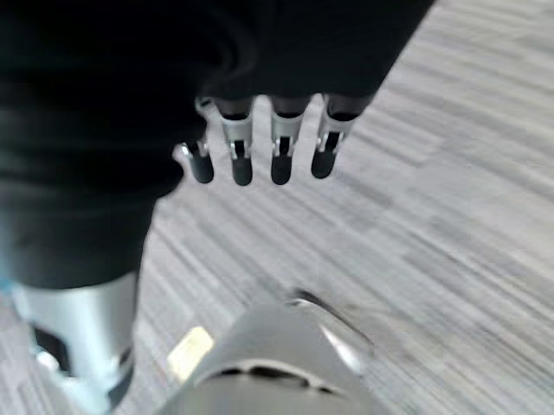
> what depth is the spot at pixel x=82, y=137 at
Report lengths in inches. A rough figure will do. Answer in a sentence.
Looking through the camera, the spot at pixel x=82, y=137 is about 2 inches away.
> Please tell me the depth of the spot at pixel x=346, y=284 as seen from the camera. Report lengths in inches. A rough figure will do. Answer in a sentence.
As far as I can tell, the spot at pixel x=346, y=284 is 22 inches from the camera.
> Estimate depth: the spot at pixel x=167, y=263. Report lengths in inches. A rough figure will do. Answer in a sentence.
As far as I can tell, the spot at pixel x=167, y=263 is 28 inches from the camera.
